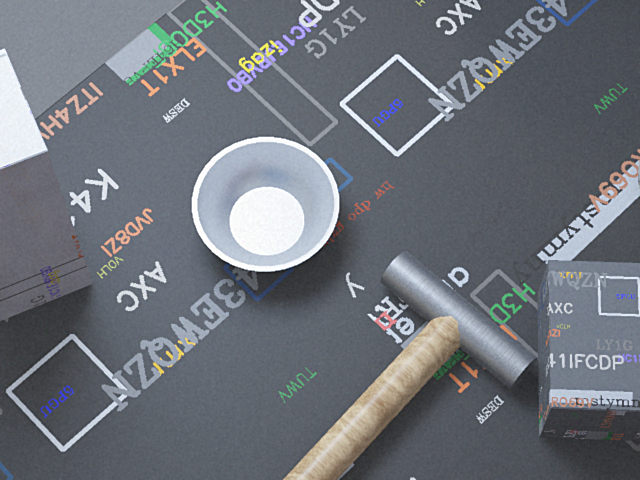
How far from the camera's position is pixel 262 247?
1.124 meters

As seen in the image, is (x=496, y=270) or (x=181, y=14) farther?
(x=181, y=14)

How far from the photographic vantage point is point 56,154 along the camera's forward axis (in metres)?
1.156

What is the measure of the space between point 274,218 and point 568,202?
0.198 m

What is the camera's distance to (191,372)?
109.3 centimetres

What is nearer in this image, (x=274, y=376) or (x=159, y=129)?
(x=274, y=376)

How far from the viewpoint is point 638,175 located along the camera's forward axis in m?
1.140

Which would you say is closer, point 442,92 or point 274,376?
point 274,376

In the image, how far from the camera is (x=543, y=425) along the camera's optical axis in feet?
3.458

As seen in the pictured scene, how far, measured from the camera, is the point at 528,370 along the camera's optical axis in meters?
1.085

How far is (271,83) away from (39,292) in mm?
222

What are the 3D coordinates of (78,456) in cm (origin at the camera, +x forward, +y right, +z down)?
(107.2, -15.3, 13.7)

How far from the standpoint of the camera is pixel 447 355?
1.079 m

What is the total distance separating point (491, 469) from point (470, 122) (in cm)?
24.6

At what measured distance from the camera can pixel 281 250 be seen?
3.683 ft

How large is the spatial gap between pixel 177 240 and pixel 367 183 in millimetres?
134

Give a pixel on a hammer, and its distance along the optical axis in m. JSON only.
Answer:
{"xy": [415, 365], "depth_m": 1.068}

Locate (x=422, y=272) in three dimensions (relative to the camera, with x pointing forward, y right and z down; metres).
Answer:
(1.093, 0.066, 0.021)
